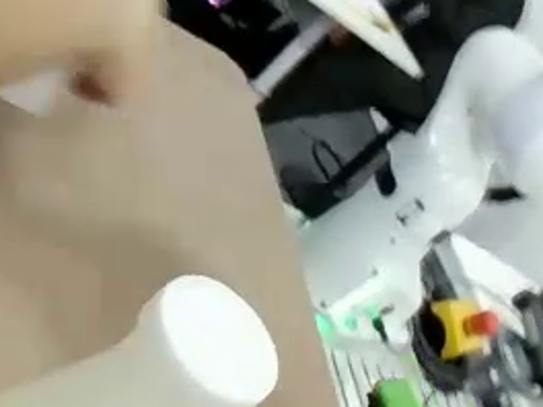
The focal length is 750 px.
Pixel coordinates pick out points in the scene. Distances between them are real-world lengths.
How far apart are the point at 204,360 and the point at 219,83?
24.55 inches

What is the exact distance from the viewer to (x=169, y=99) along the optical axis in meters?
0.723

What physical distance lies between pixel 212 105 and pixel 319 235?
0.770ft

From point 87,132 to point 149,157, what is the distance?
0.207 ft

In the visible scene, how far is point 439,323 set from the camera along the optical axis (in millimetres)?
1055

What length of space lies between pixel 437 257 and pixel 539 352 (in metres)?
0.231

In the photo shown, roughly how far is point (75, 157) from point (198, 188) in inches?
5.10

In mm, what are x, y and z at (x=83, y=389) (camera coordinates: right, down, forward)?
(-67, 68, 259)

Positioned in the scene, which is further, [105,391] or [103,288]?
[103,288]

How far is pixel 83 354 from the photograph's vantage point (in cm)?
43.3

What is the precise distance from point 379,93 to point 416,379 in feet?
5.304

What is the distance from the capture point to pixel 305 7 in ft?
6.868

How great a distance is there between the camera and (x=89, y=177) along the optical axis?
1.815 feet

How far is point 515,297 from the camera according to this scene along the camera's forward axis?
4.063ft

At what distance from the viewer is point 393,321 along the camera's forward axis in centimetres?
96.3

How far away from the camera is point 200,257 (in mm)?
586

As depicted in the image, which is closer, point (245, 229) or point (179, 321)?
point (179, 321)

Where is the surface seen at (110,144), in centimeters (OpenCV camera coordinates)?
(-13.2, -4.8, 60.1)

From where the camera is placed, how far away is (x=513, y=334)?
3.827 ft

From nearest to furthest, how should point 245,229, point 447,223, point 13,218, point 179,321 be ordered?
point 179,321
point 13,218
point 245,229
point 447,223

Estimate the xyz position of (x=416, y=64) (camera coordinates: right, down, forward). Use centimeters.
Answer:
(46.2, -43.1, 228.8)

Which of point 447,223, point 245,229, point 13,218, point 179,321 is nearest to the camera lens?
point 179,321

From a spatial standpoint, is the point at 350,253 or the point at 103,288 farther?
the point at 350,253
